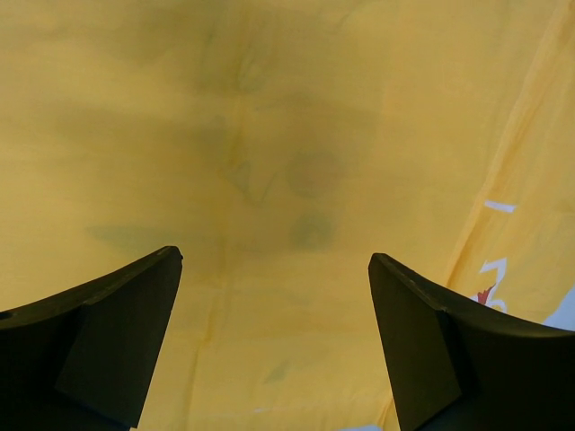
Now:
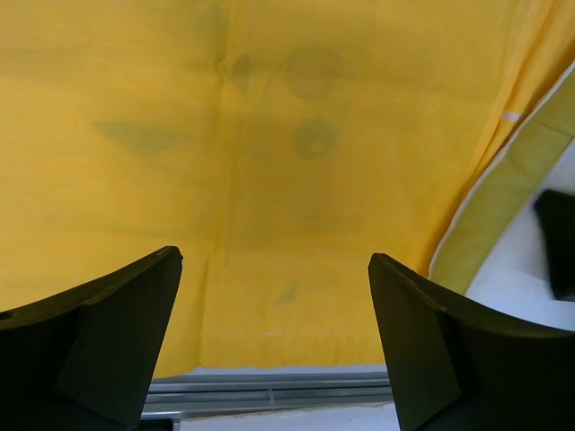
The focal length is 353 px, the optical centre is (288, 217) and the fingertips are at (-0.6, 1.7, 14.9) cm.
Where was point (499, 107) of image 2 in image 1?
[482, 197]
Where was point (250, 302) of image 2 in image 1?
[239, 384]
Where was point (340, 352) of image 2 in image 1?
[327, 419]
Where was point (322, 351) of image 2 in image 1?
[309, 420]
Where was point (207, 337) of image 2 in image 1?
[194, 419]
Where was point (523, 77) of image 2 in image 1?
[505, 172]
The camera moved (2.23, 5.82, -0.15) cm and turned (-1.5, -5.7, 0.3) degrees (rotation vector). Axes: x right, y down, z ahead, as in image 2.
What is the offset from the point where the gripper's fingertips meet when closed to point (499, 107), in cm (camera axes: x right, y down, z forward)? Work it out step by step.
In image 1: (482, 197)
Lens distortion: small
Corrected for the turn = (482, 197) rotated by (1.5, 5.7, -0.3) degrees = (531, 185)
Shift in y = 185 - 107 = 78 px
Pixels from centre = 185 - 217 = -32 px
Depth = (focal length * move down - pixels from centre * move ahead) / shift = (353 * 5.82 - (-32) * (-0.15)) / 78 = (2054.46 - 4.8) / 78 = 2049.66 / 78 = 26.3 cm
Right of the camera ≈ 15.9 cm
Down from the camera ≈ -8.3 cm
From the fingertips = (right, down, depth) - fingertips = (15.9, -8.3, 26.3) - (-0.6, 1.7, 14.9) = (16.5, -10.0, 11.4) cm
If I closed now, would that point be between the fingertips? no
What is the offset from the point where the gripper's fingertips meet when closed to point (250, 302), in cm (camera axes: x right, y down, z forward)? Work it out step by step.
In image 1: (239, 384)
Lens distortion: small
Corrected for the turn = (239, 384) rotated by (1.5, 5.7, -0.3) degrees = (276, 372)
Shift in y = 372 - 302 = 70 px
Pixels from centre = 372 - 217 = 155 px
Depth = (focal length * move down - pixels from centre * move ahead) / shift = (353 * 5.82 - 155 * (-0.15)) / 70 = (2054.46 - (-23.25)) / 70 = 2077.71 / 70 = 29.7 cm
Right of the camera = (x - centre x) * depth / focal length = (250 - 288) * 29.7 / 353 = -3.2 cm
Down from the camera = (y - centre y) * depth / focal length = (302 - 217) * 29.7 / 353 = 7.2 cm
From the fingertips = (right, down, depth) - fingertips = (-3.2, 7.2, 29.7) - (-0.6, 1.7, 14.9) = (-2.6, 5.5, 14.8) cm
If I closed now, would that point be between the fingertips? no
